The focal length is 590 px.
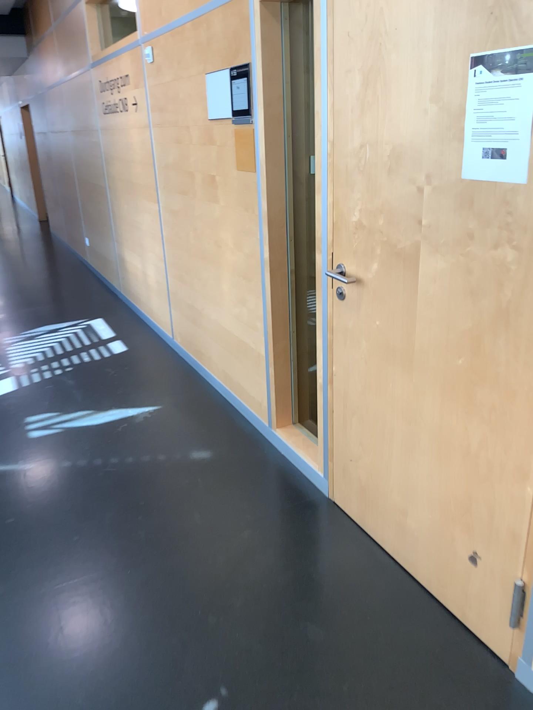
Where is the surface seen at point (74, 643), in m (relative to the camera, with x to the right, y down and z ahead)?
(-0.61, 0.95, 1.91)

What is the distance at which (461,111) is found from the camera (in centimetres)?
151

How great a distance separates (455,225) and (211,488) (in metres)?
1.65

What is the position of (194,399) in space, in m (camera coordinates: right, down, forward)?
(-0.43, 0.32, 3.59)

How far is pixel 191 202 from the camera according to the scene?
3.46 m

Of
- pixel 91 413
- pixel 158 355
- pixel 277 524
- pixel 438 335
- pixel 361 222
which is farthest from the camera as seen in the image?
pixel 158 355

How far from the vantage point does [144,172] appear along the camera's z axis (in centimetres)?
428

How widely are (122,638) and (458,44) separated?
6.54ft

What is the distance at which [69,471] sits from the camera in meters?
2.87

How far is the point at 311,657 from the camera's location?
1.82 metres

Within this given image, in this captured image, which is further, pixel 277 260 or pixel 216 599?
pixel 277 260

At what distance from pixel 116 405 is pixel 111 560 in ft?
4.57

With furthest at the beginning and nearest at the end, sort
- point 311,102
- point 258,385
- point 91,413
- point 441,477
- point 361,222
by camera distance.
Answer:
point 91,413 → point 258,385 → point 311,102 → point 361,222 → point 441,477

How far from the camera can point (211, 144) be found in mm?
3041

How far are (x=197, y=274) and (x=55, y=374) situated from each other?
1.29m

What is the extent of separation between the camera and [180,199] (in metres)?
3.62

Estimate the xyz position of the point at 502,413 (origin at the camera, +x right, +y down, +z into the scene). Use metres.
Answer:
(0.64, 0.18, 1.60)

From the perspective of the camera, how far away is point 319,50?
2.00 m

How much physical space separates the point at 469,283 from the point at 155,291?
3294 mm

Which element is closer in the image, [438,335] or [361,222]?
[438,335]

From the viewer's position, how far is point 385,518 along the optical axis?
2.22 metres

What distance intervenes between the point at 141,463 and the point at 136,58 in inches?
108

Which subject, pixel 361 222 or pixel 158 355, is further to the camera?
pixel 158 355
